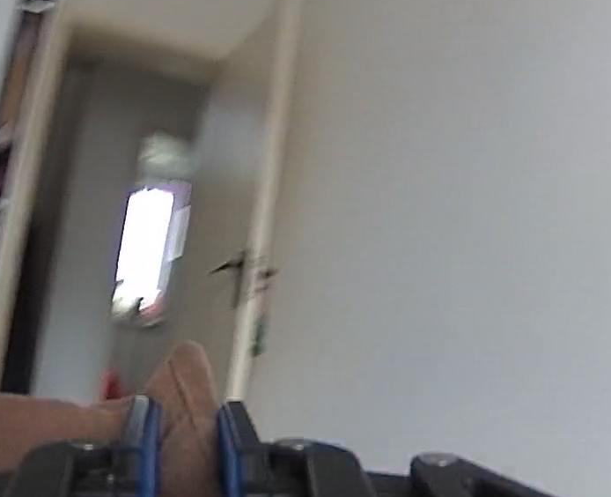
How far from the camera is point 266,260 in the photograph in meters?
2.030

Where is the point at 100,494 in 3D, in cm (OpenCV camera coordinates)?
(-2.9, 3.6, 8.8)

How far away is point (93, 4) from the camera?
96.26 inches

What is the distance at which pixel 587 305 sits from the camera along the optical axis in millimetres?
1137

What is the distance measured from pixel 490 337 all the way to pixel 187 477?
1.268 m

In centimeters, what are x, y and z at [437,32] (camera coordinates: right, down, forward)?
(36.0, -56.2, 164.9)

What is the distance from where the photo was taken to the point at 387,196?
168.1cm

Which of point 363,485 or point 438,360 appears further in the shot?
point 438,360

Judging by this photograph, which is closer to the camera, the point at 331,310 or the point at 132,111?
the point at 331,310

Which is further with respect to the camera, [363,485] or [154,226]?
[154,226]

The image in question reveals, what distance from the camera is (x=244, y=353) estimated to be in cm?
194.9

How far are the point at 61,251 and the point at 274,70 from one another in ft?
6.136

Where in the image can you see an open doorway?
[161,236]

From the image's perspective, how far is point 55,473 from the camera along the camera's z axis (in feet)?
0.268

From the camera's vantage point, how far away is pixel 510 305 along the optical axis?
128.5 centimetres

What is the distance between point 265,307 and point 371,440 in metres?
0.644

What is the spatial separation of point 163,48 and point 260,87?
0.640 metres

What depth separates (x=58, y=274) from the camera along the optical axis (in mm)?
3390
